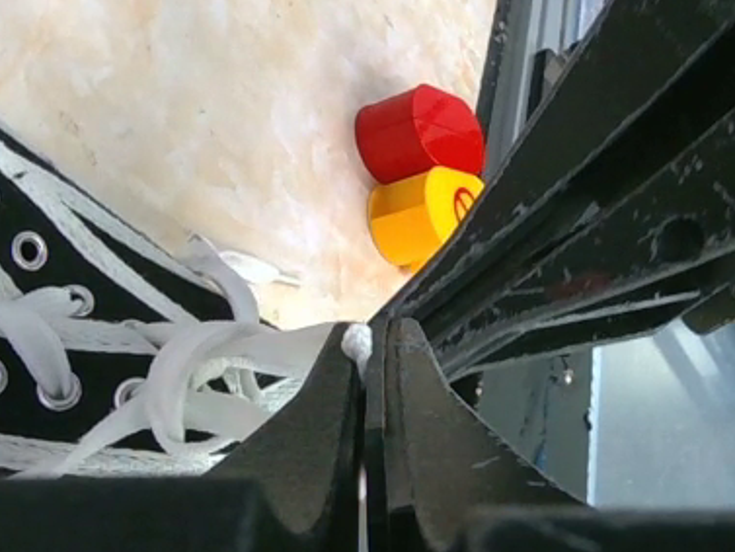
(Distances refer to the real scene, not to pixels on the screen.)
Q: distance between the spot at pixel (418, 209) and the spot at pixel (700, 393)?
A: They're about 444 millimeters apart.
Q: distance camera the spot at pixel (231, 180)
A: It's about 306 millimeters away.
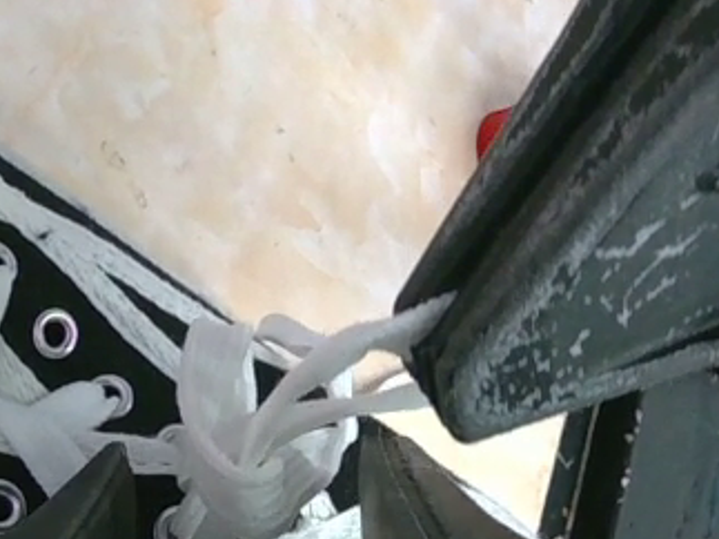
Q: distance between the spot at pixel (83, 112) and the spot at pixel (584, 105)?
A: They're about 156 millimeters apart.
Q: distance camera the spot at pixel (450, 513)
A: It's about 111 millimeters away.
